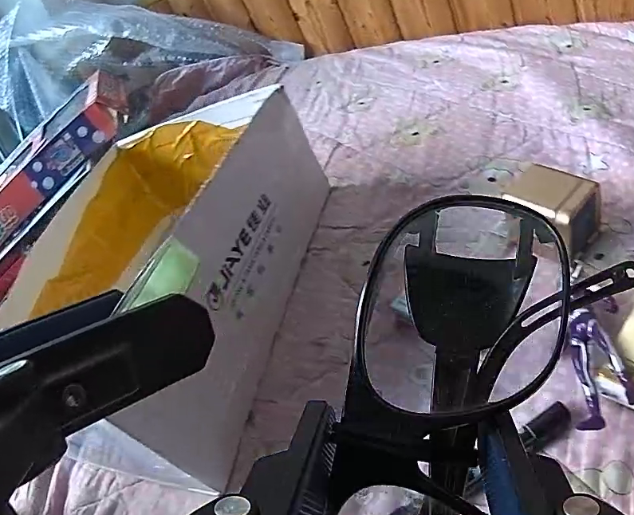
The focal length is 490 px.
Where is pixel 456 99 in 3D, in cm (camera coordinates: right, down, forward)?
(15.0, -17.9, 51.4)

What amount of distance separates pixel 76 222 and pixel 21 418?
442 mm

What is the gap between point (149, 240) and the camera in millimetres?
542

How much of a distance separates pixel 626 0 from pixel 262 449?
0.658 meters

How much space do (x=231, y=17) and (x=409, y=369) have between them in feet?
2.872

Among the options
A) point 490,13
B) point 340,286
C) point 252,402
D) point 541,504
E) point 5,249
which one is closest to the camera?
point 541,504

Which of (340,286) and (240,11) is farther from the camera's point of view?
(240,11)

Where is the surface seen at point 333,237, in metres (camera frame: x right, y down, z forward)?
(0.014, -0.018, 0.426)

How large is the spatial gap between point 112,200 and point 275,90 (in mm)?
227

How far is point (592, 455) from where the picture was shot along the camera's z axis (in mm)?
207

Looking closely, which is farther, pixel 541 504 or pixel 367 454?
pixel 367 454

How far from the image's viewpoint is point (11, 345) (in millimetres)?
126

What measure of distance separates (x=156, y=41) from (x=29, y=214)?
37.7cm

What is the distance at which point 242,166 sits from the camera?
34.6 cm

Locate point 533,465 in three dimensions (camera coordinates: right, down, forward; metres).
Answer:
(0.041, 0.041, 0.083)

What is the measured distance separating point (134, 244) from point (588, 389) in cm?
46.7

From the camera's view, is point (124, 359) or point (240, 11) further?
point (240, 11)

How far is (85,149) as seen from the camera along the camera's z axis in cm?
67.9

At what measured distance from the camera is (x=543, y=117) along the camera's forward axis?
42.4 centimetres

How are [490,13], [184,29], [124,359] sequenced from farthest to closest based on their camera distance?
1. [184,29]
2. [490,13]
3. [124,359]

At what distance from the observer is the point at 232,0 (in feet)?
2.619

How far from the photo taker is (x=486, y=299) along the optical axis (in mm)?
123

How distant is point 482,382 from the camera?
0.112 metres
